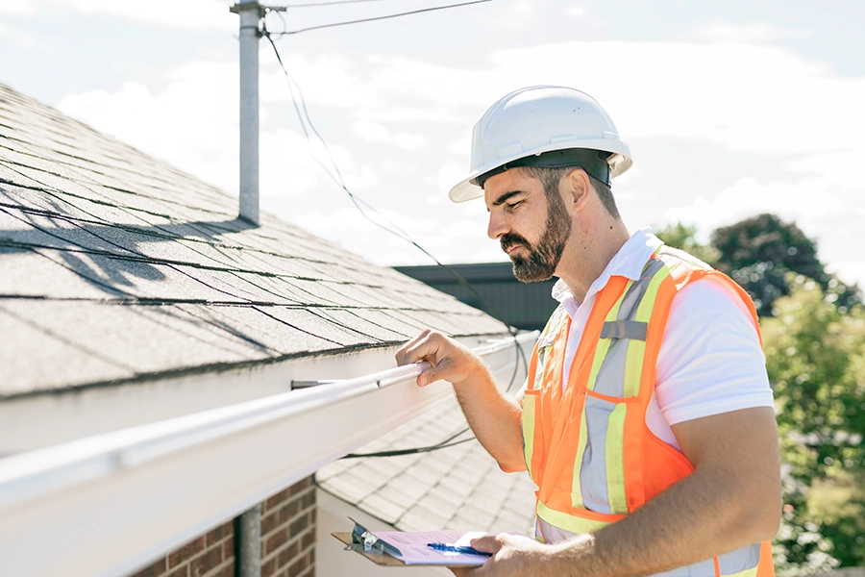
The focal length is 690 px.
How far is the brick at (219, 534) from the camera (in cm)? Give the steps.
Opposite edges: (204, 535), (233, 534)
Actual span ≈ 14.8 cm
Span in the image = √((233 − 204)² + (535 − 534)²) = 29 px
Depth = focal length × actual span / span in the image = 690 × 14.8 / 29 = 352.1 cm
